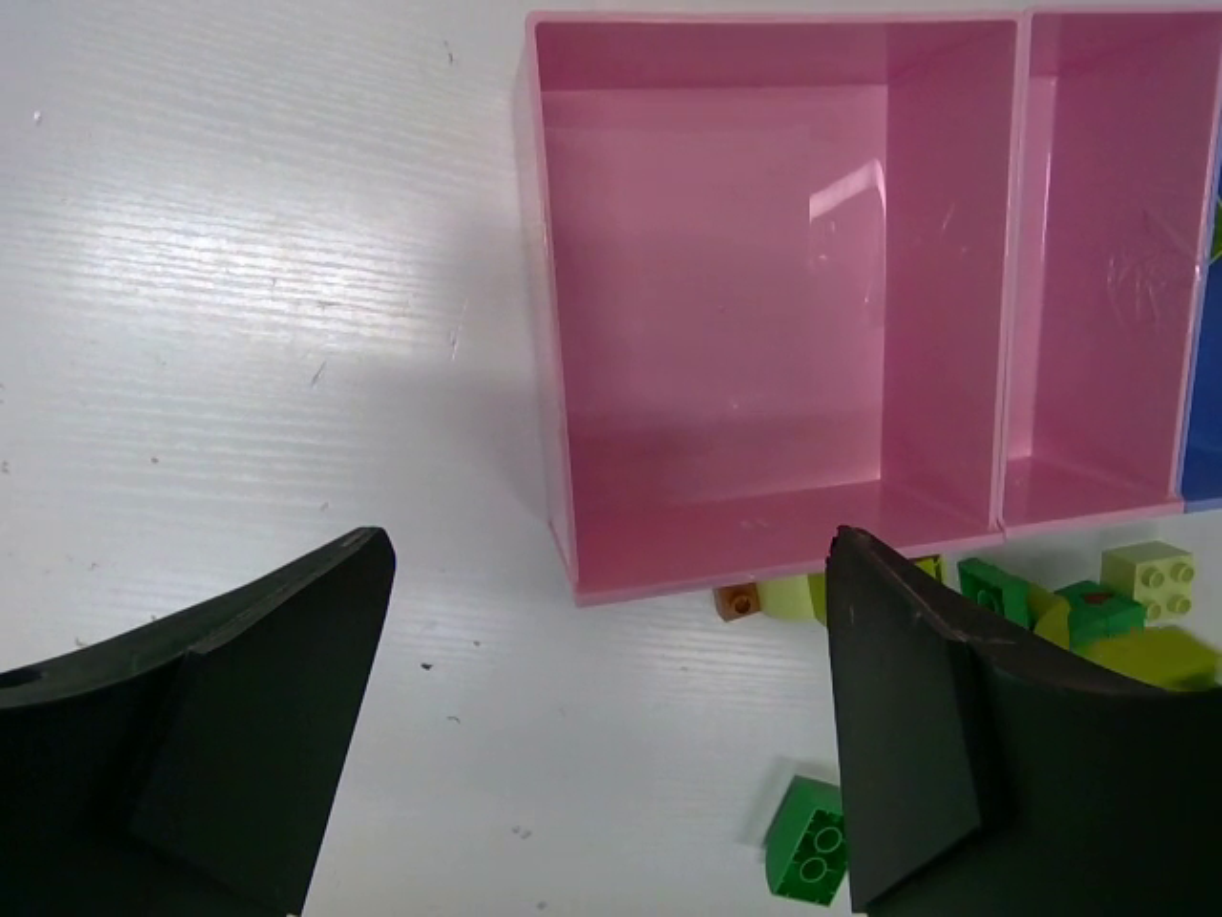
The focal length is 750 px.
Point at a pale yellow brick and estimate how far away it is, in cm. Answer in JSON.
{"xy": [1150, 574], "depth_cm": 33.9}
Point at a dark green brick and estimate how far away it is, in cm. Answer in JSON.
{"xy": [812, 841], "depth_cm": 33.5}
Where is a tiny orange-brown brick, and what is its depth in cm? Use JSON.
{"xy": [737, 602], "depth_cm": 31.4}
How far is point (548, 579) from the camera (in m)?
0.304
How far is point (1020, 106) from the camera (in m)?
0.226
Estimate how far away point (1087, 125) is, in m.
0.286
